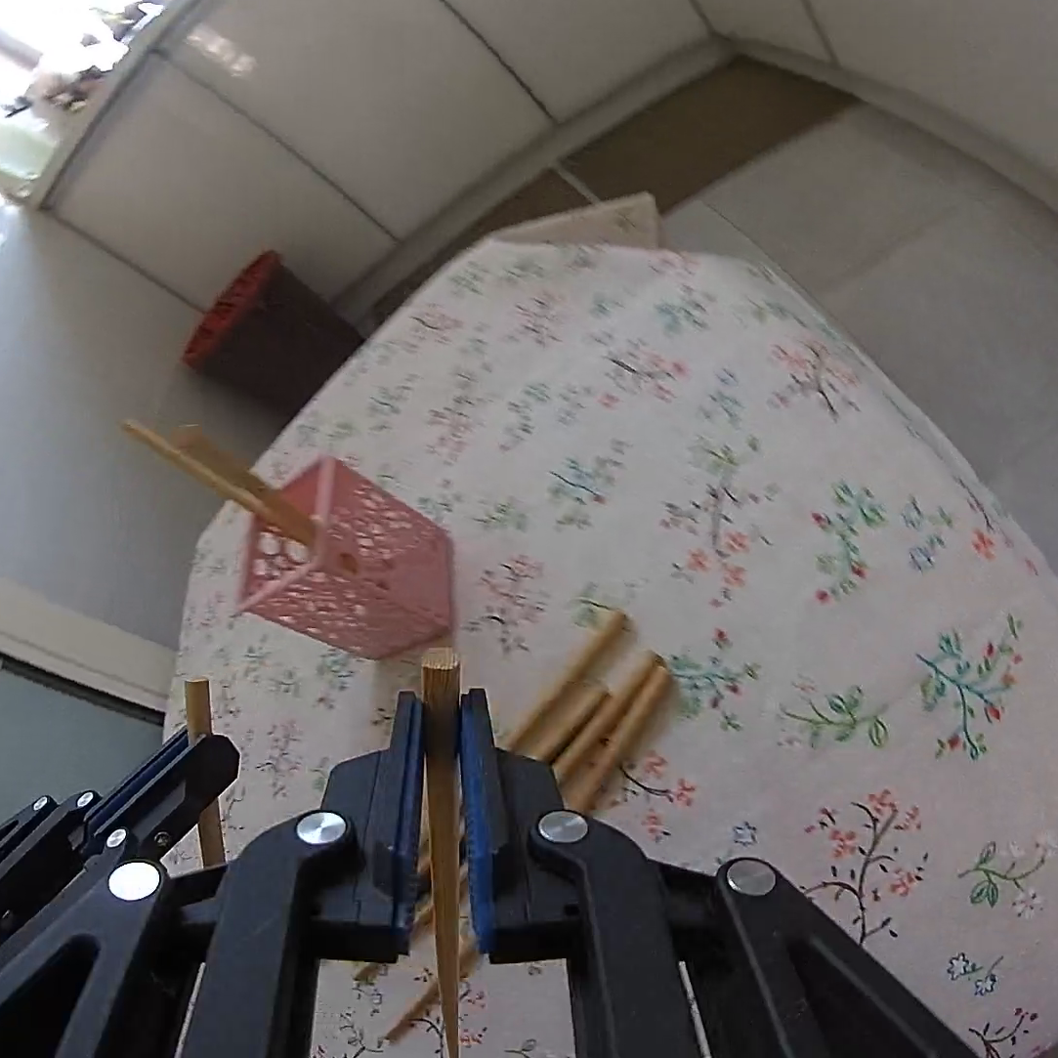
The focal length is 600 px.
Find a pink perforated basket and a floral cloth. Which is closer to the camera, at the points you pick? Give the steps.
Pink perforated basket: pixel (367, 591), depth ≈ 29.8 cm
Floral cloth: pixel (900, 719), depth ≈ 16.7 cm
Comparison: 16.7 < 29.8
Closer to the camera: floral cloth
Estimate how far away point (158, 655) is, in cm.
59.9
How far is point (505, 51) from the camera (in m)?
0.78
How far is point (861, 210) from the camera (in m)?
0.51
